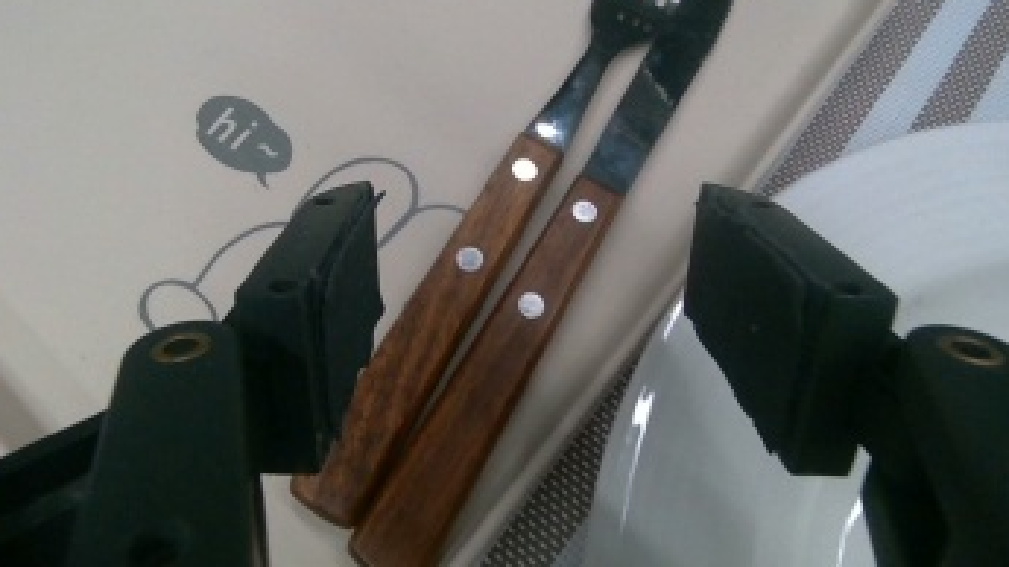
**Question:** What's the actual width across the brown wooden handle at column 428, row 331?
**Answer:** 0.014 m

